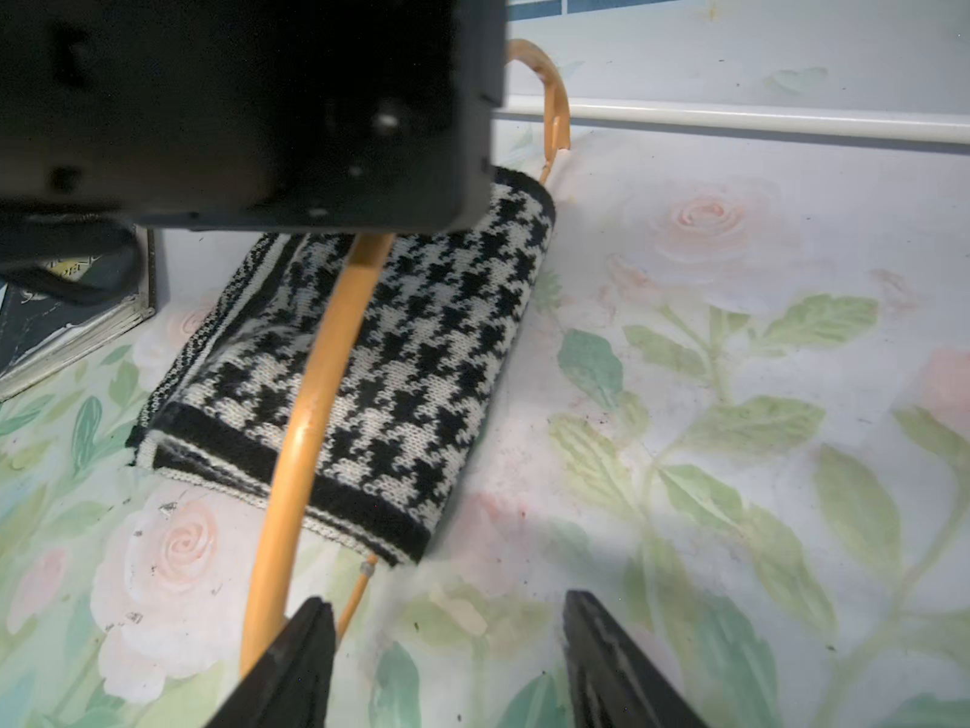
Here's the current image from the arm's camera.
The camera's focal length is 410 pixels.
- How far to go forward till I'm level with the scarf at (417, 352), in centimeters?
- 12.8 centimetres
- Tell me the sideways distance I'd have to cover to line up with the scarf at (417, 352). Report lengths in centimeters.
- Left by 1.2 centimetres
